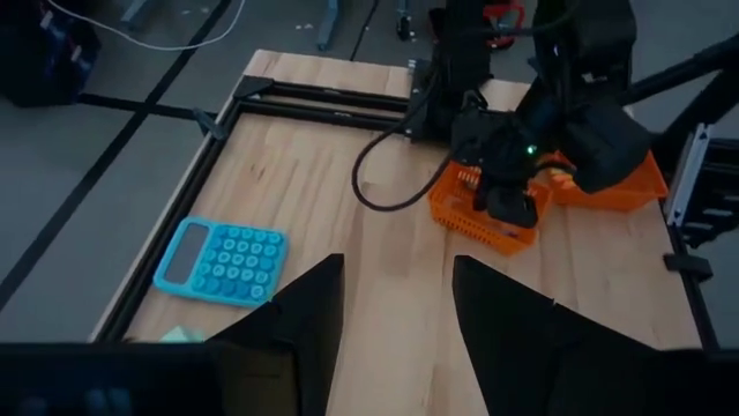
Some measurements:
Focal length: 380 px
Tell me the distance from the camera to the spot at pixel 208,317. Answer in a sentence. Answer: Seen from the camera, the spot at pixel 208,317 lies at a depth of 479 millimetres.
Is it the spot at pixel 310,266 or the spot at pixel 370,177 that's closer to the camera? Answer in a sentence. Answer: For the spot at pixel 310,266 versus the spot at pixel 370,177, closer to the camera is the spot at pixel 310,266.
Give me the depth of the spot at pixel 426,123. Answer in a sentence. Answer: The estimated depth of the spot at pixel 426,123 from the camera is 635 millimetres.
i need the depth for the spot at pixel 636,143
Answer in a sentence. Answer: The distance from the camera to the spot at pixel 636,143 is 343 millimetres.
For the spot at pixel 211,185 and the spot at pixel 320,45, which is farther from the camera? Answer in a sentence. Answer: Of the spot at pixel 211,185 and the spot at pixel 320,45, the one farther from the camera is the spot at pixel 320,45.
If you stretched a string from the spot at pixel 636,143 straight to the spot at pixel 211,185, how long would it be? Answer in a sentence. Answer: The real-world distance between the spot at pixel 636,143 and the spot at pixel 211,185 is approximately 563 millimetres.
